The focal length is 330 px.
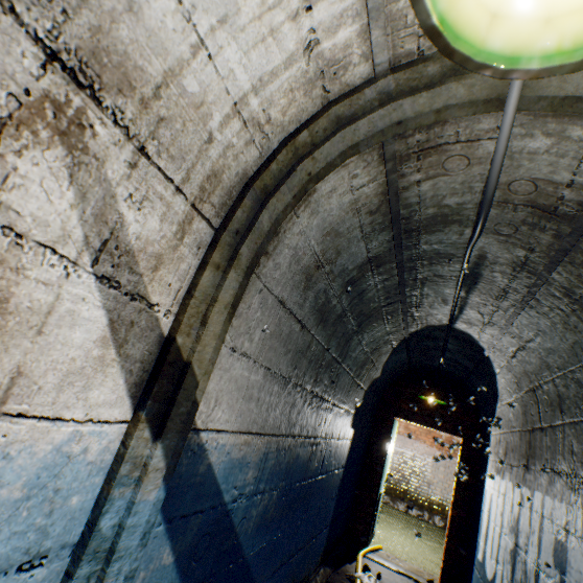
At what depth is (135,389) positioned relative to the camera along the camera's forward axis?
97 centimetres

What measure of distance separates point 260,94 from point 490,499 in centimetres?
511

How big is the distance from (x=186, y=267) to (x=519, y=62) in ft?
3.17

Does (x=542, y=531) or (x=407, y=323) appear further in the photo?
(x=407, y=323)

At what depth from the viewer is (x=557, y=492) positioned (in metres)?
2.31

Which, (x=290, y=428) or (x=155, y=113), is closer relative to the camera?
(x=155, y=113)

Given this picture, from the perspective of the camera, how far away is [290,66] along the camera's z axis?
3.51 ft

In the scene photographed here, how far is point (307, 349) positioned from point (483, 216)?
129 centimetres

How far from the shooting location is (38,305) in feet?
2.31

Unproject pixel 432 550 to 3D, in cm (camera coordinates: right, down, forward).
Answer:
(321, 592, 750)

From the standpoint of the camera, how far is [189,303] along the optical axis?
108 cm

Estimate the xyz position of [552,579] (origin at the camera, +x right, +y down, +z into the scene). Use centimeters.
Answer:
(169, 187, 213)

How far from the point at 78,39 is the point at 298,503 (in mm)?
2988

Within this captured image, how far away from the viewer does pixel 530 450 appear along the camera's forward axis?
3023 mm

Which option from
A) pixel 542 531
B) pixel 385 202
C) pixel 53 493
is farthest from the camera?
pixel 542 531

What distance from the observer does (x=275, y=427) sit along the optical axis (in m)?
1.96

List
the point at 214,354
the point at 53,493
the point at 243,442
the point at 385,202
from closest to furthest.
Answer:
1. the point at 53,493
2. the point at 214,354
3. the point at 243,442
4. the point at 385,202

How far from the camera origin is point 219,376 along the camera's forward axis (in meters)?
1.36

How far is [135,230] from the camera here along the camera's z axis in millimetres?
888

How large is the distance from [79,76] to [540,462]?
3.71m

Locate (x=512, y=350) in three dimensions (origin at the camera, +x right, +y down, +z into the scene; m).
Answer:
(2.03, 0.55, 3.08)

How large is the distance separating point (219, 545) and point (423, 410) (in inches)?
195

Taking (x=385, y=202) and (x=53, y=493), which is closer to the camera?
(x=53, y=493)
